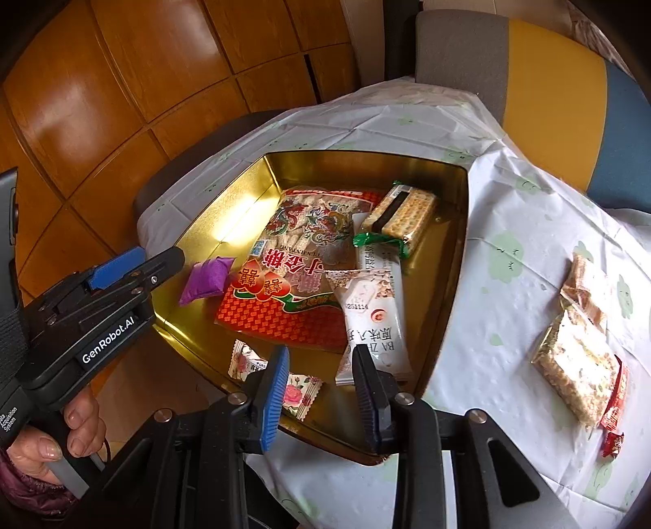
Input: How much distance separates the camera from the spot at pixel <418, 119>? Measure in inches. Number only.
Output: 15.7
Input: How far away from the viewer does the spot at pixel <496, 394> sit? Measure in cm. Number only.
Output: 14.2
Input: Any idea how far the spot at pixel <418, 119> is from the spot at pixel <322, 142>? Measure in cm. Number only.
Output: 20.7
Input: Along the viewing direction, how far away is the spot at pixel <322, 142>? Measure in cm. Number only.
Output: 41.5
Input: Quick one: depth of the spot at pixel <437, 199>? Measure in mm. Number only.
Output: 235
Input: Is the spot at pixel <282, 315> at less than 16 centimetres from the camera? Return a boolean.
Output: False
